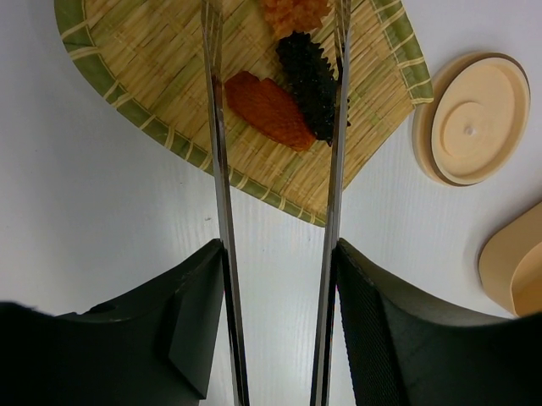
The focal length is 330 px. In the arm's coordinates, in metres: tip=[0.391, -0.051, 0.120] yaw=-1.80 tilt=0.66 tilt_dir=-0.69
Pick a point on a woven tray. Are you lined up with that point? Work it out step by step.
Woven tray: pixel (136, 48)
Where the gripper would land if it went straight down: (233, 191)
Gap right in the image ~ -0.054 m
Gap up in the image ~ 0.091 m
Image right, in the arm's axes = (cos(yaw), sin(yaw)) = (cos(-1.80), sin(-1.80)) = (-0.227, -0.974)
Image up, in the arm's axes = (-sin(yaw), cos(yaw)) = (0.974, -0.227)
Move = gap right * image right + gap up * image up = -0.054 * (-0.227, -0.974) + 0.091 * (0.974, -0.227) = (0.101, 0.032) m
Target = tip + move = (0.391, -0.051) + (0.101, 0.032) = (0.492, -0.019) m
Distance to move = sqrt(0.101**2 + 0.032**2) = 0.106 m
Lined up (within 0.02 m)? 0.106 >= 0.02, so no
